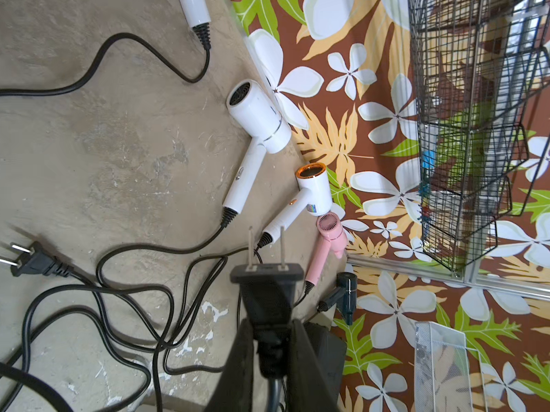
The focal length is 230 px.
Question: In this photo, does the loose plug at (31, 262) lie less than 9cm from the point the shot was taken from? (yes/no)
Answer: No.

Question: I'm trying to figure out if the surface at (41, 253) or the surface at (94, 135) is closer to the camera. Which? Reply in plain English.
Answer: Between the surface at (41, 253) and the surface at (94, 135), the one closer to the camera is the surface at (41, 253).

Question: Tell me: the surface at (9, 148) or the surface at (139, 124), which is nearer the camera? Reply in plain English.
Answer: Of the two, the surface at (9, 148) and the surface at (139, 124), the one nearest the camera is the surface at (9, 148).

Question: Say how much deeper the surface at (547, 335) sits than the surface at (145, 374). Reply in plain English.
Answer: Relative to the camera, the surface at (547, 335) is deeper than the surface at (145, 374) by 32.7cm.

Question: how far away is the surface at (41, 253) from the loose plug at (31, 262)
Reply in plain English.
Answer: The actual distance between the loose plug at (31, 262) and the surface at (41, 253) is close to 0.9cm.

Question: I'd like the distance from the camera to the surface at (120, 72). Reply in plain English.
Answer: The scene depth at the surface at (120, 72) is 26.3cm.

